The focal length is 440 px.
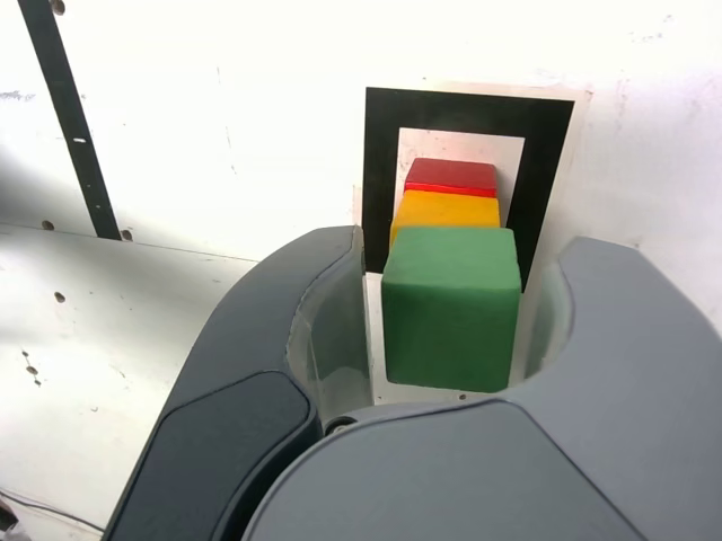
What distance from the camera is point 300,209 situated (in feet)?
0.852

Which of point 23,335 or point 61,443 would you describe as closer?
point 23,335

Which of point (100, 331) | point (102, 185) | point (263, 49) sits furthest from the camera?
point (100, 331)

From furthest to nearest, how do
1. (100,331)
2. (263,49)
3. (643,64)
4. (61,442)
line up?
(61,442) → (100,331) → (263,49) → (643,64)

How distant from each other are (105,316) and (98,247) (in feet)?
0.217

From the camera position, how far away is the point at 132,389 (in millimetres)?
390

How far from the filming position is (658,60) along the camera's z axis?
0.606ft

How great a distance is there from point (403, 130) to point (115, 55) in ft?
0.532

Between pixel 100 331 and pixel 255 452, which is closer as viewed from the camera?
pixel 255 452

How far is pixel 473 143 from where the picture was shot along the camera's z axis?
8.62 inches

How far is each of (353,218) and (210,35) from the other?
11.9 centimetres

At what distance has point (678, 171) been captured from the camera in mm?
205

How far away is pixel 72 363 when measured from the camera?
39.1 centimetres

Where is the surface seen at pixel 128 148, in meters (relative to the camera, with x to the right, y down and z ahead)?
(-0.139, -0.075, 0.265)

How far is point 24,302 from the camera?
36.3 centimetres

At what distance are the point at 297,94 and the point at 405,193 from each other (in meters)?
0.083

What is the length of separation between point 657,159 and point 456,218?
0.358 feet

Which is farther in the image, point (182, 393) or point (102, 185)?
point (102, 185)

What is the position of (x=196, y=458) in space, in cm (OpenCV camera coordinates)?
(-2.3, 2.7, 6.4)

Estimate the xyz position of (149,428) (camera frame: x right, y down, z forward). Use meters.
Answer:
(-0.199, 0.151, 0.418)

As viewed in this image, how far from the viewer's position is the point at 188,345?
1.125ft

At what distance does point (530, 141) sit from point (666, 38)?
0.064 m

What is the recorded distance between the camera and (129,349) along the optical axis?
14.30 inches
